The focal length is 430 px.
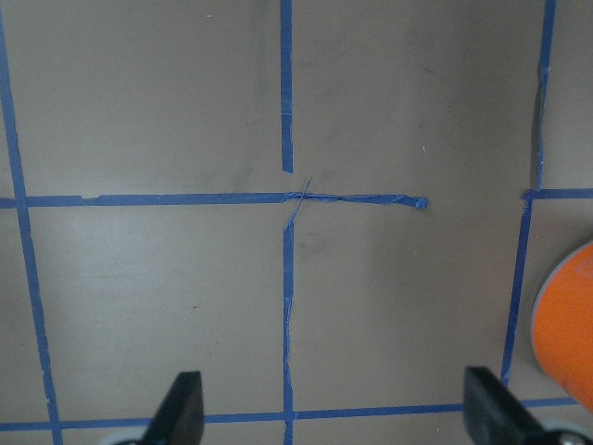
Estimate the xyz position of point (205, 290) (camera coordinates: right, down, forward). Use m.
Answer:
(-0.090, 0.065, 0.420)

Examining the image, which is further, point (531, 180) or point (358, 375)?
point (358, 375)

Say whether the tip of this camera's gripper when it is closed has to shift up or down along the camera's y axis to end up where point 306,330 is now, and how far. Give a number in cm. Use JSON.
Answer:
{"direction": "down", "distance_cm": 5.0}

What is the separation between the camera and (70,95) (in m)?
0.37

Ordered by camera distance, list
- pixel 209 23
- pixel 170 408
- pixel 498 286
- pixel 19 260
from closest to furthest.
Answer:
pixel 170 408 < pixel 209 23 < pixel 19 260 < pixel 498 286

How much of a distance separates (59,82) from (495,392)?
398 mm

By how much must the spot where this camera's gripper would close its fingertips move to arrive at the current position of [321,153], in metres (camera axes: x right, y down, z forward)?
(0.009, -0.123, 0.237)

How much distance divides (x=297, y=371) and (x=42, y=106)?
1.137 feet

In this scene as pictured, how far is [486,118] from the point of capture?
0.40m

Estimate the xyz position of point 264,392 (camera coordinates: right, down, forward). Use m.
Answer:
(-0.035, 0.176, 0.450)

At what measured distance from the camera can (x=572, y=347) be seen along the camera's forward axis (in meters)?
0.37

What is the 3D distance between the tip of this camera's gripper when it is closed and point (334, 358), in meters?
0.30

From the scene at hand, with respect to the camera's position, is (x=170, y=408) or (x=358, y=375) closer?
(x=170, y=408)

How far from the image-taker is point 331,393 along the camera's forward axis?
455 mm

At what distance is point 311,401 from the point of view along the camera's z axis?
0.46 meters

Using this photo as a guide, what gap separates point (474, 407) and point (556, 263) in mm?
365

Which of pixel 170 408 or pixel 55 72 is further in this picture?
pixel 55 72

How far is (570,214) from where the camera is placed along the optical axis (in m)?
0.43

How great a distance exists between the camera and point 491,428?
0.12m

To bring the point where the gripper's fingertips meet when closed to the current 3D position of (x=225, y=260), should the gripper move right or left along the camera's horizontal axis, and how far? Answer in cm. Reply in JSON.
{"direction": "left", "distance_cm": 8.2}

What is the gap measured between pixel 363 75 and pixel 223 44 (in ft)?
0.41

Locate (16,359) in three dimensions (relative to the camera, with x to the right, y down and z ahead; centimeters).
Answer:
(-27.9, 13.4, 42.4)

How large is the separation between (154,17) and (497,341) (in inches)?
17.92

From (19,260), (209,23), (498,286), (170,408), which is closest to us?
(170,408)

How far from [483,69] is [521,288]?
22.2 centimetres

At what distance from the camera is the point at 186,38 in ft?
1.21

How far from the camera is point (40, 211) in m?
0.39
